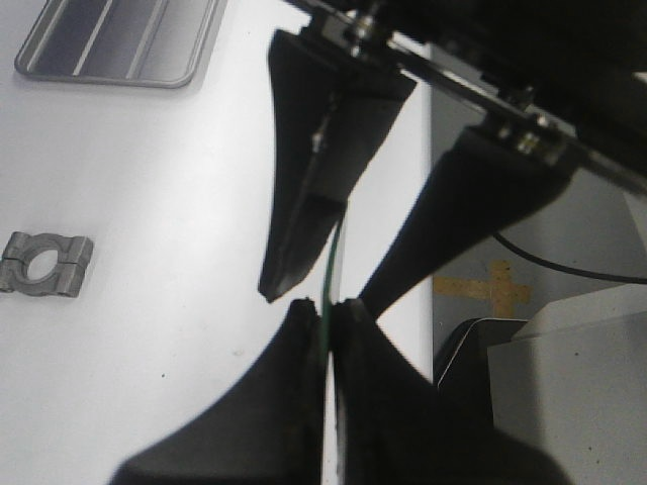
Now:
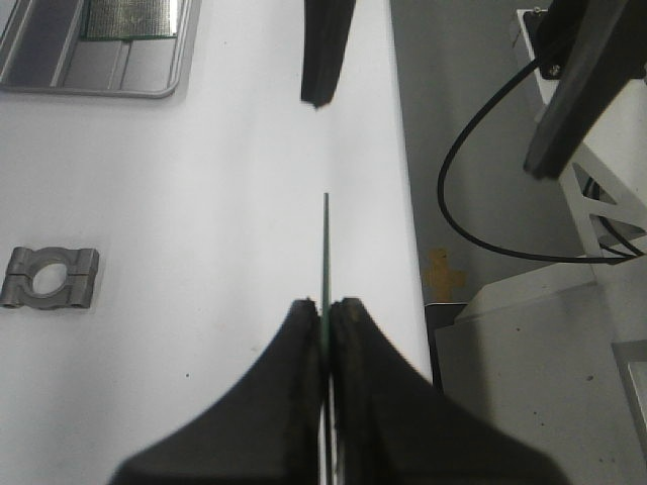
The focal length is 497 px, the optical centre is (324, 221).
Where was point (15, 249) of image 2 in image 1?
[13, 233]
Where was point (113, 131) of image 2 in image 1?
[125, 121]
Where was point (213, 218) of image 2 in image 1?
[211, 212]
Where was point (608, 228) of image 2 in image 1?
out of view
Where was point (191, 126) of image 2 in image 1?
[201, 116]
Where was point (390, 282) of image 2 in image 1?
hidden
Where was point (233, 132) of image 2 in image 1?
[242, 123]
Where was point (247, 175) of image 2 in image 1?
[251, 168]
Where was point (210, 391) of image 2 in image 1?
[184, 394]
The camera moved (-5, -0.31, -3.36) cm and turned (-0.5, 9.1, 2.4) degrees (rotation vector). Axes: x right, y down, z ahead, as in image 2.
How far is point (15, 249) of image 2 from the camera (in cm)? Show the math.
Match in image 1: (13, 233)
Lens distortion: small
With the camera's turn undone = (13, 233) rotated by (0.5, -9.1, -2.4) degrees = (-109, 246)
Shift in x = -109 - 15 = -124 px
Pixels from centre = -109 - 324 = -433 px
Depth = (focal length * move right - pixels from centre * move ahead) / shift = (497 * (-5) - (-433) * (-3.36)) / (-124) = (-2485 - 1454.88) / (-124) = -3939.88 / (-124) = 31.8 cm
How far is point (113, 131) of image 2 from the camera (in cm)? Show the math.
Match in image 1: (125, 121)
Lens distortion: small
With the camera's turn undone = (125, 121) rotated by (0.5, -9.1, -2.4) degrees = (21, 119)
Shift in x = 21 - 113 = -92 px
Pixels from centre = 21 - 324 = -303 px
Depth = (focal length * move right - pixels from centre * move ahead) / shift = (497 * (-5) - (-303) * (-3.36)) / (-92) = (-2485 - 1018.08) / (-92) = -3503.08 / (-92) = 38.1 cm
